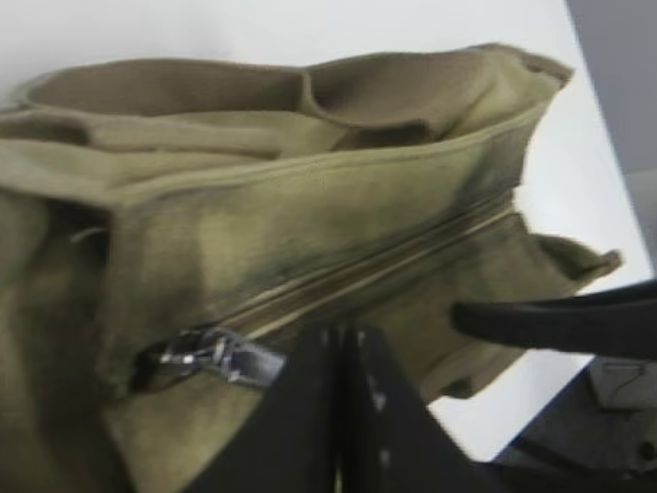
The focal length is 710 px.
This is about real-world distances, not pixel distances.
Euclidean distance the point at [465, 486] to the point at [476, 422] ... 358 millimeters
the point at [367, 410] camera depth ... 91 millimeters
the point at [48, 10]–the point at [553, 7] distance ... 443 millimeters
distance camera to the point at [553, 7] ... 570 millimeters
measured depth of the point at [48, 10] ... 246 millimeters
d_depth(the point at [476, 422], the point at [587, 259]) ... 167 millimeters
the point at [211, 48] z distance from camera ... 295 millimeters
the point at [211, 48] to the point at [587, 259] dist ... 171 millimeters
